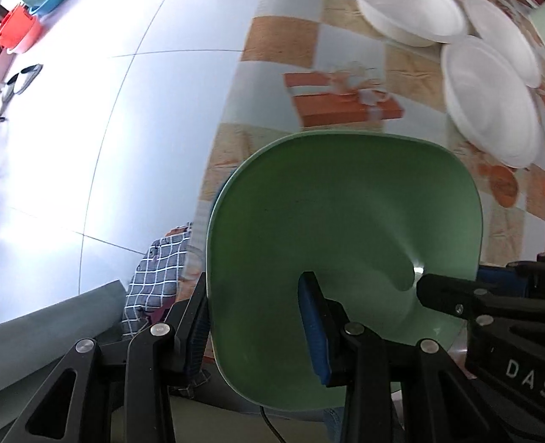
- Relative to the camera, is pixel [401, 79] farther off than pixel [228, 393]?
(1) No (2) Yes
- 1
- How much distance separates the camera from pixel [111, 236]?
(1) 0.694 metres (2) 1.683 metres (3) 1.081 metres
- 1
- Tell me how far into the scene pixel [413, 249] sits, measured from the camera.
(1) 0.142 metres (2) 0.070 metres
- 1
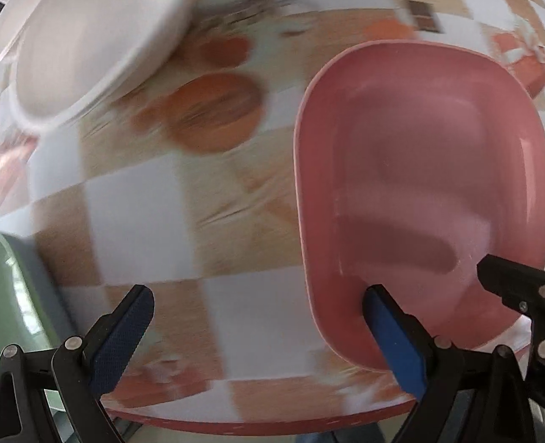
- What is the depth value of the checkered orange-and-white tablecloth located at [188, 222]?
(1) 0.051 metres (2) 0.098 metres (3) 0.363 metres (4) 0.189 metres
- 2
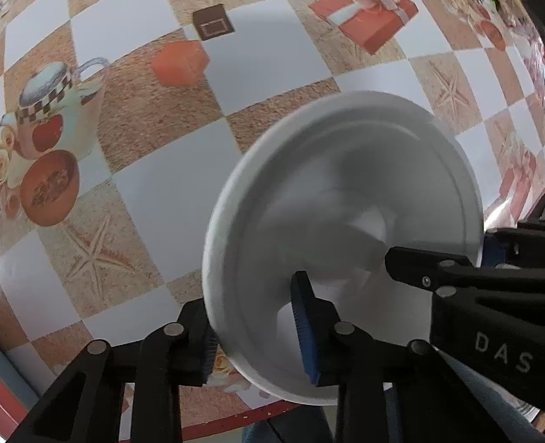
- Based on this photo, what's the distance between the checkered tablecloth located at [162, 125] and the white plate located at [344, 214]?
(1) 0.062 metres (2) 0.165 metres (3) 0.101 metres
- 3
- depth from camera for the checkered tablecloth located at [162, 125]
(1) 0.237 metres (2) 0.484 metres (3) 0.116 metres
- 3
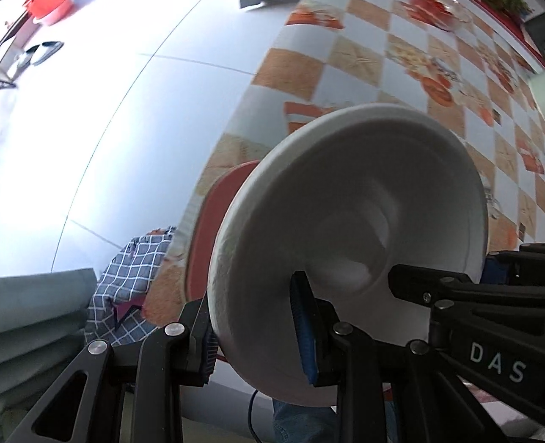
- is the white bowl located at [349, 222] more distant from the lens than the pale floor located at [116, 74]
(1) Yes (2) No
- 2
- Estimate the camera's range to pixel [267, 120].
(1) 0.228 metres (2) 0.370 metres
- 1
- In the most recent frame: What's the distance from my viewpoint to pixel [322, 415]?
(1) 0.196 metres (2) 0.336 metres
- 2
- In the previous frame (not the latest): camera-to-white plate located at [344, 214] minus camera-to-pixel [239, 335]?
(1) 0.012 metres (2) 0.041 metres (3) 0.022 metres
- 2
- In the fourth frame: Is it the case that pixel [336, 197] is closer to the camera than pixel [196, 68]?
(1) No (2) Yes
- 2
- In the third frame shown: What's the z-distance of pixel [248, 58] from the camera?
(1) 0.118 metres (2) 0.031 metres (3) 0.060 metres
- 1
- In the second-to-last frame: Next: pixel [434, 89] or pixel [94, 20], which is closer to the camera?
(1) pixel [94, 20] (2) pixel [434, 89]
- 1
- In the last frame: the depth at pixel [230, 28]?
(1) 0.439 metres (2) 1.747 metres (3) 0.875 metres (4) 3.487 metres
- 3
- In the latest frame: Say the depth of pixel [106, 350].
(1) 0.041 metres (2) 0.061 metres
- 2
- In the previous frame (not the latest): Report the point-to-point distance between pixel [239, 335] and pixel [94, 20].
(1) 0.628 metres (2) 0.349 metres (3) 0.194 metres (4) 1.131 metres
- 3
